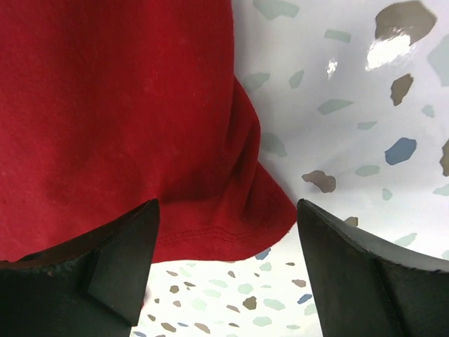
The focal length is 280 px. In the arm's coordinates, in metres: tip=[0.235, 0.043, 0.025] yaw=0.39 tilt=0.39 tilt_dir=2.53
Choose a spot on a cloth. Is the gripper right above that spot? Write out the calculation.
Cloth: at (127, 110)
Where the gripper would land: (227, 206)
Gap right in the image ≈ -0.046 m
Gap up in the image ≈ 0.051 m
Image right, in the arm's axes = (cos(yaw), sin(yaw)) = (cos(0.39), sin(0.39)) = (0.925, 0.380)
Image up, in the arm's axes = (-sin(yaw), cos(yaw)) = (-0.380, 0.925)
Move = gap right × image right + gap up × image up = -0.046 × (0.925, 0.380) + 0.051 × (-0.380, 0.925) = (-0.062, 0.030) m
Target = tip + move = (0.235, 0.043) + (-0.062, 0.030) = (0.173, 0.073) m
Length of the move = √((-0.062)² + 0.030²) = 0.069 m
Lined up (within 0.02 m)? 0.069 ≥ 0.02, so no
